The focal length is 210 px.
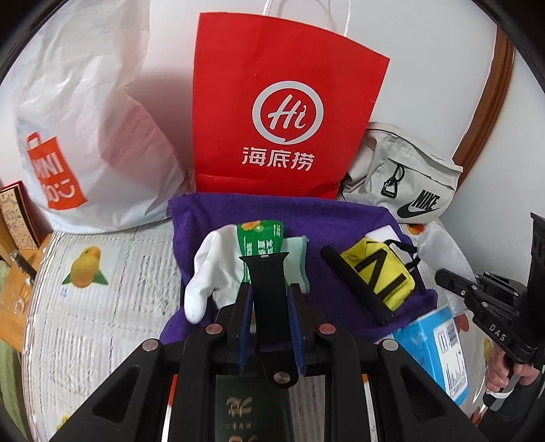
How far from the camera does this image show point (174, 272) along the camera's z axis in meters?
0.233

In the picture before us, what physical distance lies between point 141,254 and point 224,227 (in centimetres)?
12.2

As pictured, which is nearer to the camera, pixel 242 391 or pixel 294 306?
pixel 294 306

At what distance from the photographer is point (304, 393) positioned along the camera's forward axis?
173mm

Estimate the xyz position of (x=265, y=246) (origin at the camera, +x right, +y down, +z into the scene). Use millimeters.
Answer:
(-4, 11, 217)

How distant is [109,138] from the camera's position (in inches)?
5.23

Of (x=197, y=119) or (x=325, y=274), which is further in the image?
(x=325, y=274)

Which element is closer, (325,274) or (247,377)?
(247,377)

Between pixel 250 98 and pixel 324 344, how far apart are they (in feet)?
0.774

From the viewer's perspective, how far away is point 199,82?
6.82 inches

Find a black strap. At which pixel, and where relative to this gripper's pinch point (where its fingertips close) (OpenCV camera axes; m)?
(267,289), offset (-0.001, -0.003, -0.006)

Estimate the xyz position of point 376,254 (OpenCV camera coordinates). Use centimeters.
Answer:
(14.5, 2.5, 25.6)

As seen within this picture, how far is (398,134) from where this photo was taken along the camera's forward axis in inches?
10.35

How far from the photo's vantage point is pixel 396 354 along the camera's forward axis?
57 mm

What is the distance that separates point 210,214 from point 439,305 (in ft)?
1.385

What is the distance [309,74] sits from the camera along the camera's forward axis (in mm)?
177

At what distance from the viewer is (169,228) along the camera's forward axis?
0.886 feet

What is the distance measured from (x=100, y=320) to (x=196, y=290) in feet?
0.475
